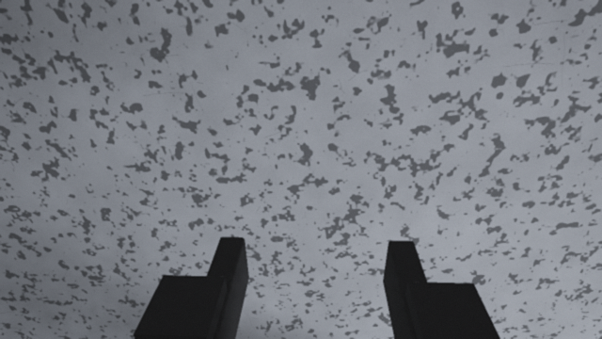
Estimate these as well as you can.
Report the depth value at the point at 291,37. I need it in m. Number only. 0.188
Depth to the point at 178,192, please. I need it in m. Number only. 0.240
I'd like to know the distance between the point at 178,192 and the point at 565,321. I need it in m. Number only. 0.318
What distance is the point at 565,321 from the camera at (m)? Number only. 0.288
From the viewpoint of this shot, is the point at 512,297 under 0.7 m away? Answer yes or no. Yes
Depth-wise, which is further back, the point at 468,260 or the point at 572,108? point at 468,260
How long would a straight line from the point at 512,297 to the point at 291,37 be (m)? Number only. 0.254
